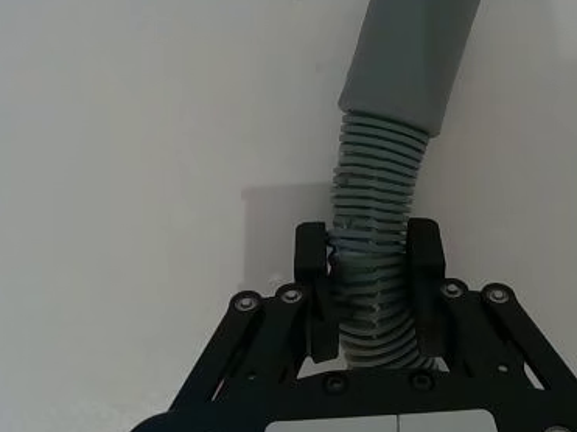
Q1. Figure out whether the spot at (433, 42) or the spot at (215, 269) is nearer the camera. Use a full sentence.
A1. When the spot at (215, 269) and the spot at (433, 42) are compared by distance to the camera, the closer is the spot at (433, 42).

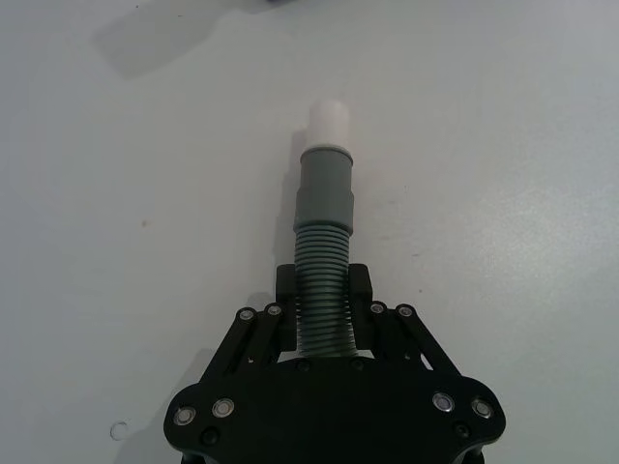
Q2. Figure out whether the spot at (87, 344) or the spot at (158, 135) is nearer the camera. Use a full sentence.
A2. When the spot at (158, 135) and the spot at (87, 344) are compared by distance to the camera, the closer is the spot at (87, 344).

